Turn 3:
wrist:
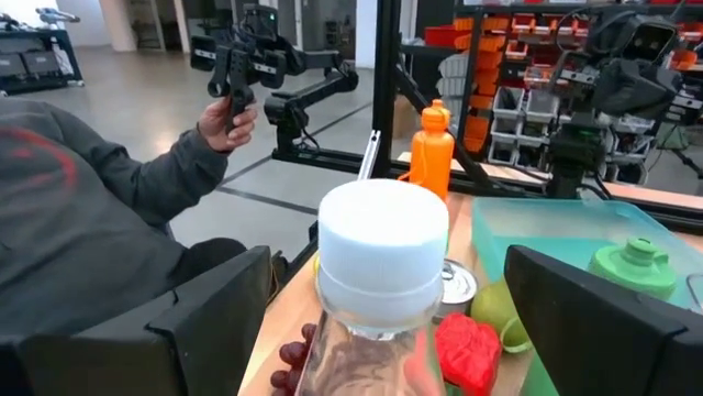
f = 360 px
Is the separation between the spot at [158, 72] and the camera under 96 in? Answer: no
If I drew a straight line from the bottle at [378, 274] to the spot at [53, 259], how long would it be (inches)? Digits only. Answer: 26.0
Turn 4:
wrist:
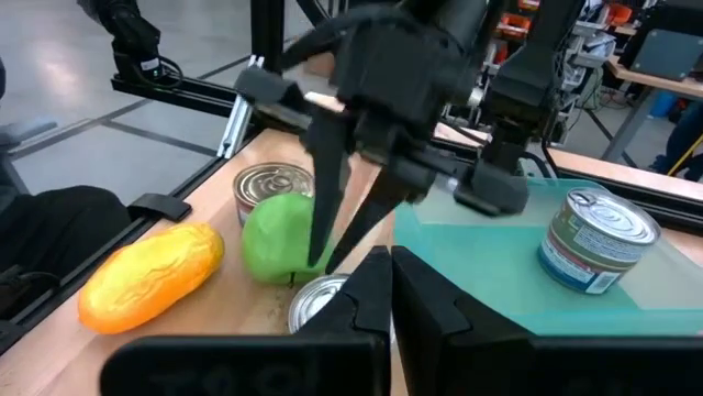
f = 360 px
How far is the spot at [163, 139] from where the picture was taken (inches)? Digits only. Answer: 80.2
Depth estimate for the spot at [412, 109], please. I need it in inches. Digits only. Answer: 6.2
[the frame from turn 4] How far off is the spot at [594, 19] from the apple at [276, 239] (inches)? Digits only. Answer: 76.5
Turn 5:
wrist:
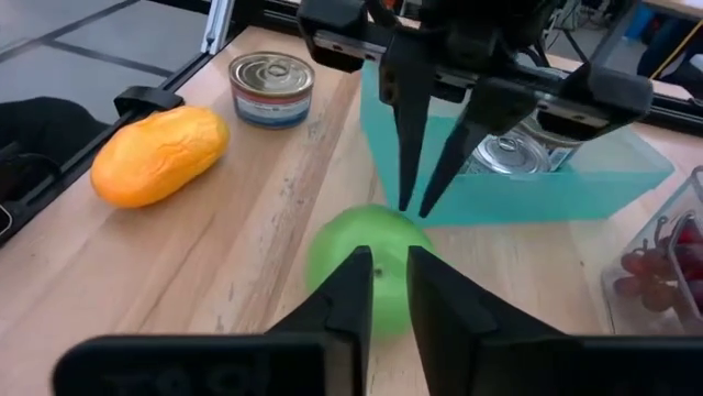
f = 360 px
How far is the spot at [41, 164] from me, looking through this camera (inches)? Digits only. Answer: 10.3
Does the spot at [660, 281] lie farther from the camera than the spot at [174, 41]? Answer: no
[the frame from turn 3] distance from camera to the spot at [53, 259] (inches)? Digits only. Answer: 21.3
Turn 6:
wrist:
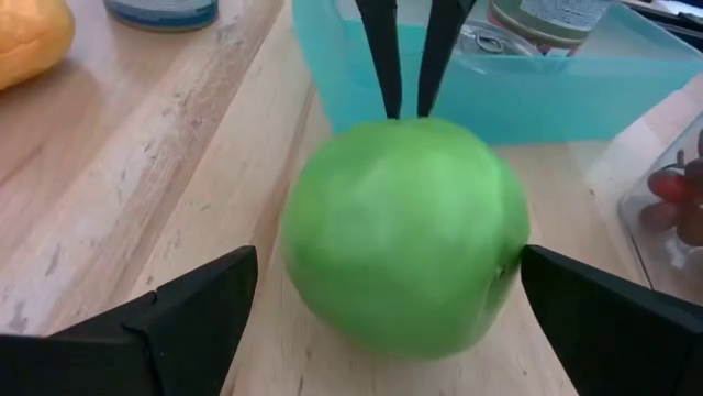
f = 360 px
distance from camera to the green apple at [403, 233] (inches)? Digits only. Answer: 3.6
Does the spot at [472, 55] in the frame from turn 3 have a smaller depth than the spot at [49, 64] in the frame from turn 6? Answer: no
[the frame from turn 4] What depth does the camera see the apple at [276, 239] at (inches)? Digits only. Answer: 10.9
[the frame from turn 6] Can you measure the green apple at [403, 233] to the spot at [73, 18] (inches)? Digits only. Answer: 8.8
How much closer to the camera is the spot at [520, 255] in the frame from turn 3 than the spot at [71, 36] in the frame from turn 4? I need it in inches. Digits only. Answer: 120.6
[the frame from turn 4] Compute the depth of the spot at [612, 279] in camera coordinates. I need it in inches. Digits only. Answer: 13.4
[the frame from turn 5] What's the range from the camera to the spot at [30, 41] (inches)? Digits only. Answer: 73.9
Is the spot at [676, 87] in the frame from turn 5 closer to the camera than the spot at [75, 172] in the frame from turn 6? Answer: no
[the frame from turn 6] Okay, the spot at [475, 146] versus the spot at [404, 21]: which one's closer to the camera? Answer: spot at [475, 146]
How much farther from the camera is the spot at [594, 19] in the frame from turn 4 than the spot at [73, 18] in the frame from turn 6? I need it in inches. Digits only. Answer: 55.0
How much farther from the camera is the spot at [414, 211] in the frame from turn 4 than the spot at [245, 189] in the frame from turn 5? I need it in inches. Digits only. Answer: 4.9
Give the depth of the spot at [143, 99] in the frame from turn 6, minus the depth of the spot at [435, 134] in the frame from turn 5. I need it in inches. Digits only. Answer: -7.9
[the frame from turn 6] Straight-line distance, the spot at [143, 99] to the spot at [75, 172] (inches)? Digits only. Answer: 2.4
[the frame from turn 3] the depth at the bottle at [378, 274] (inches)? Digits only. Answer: 3.1
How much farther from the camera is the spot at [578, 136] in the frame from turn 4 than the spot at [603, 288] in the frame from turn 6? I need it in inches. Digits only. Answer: 103.8
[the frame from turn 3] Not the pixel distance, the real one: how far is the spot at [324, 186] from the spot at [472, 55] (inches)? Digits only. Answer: 51.6
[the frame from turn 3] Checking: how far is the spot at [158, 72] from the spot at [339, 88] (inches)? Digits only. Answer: 215.9
